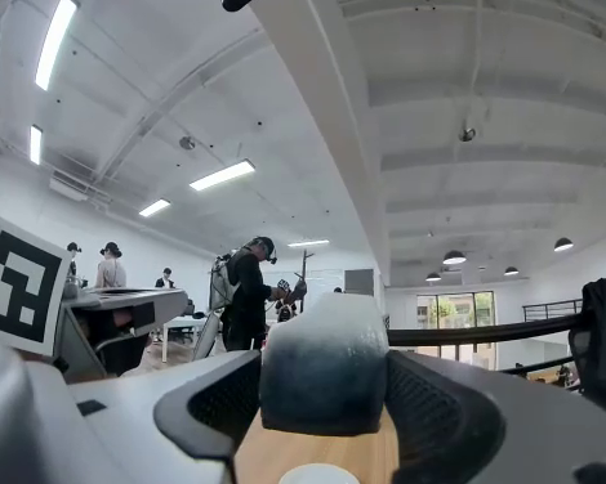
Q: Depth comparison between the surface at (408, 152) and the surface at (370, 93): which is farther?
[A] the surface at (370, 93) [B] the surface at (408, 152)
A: B
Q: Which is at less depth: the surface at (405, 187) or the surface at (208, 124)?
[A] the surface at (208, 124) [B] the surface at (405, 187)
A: A
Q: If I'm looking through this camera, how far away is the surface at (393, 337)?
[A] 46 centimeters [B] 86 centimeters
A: B
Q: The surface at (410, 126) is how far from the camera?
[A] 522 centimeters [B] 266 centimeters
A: B
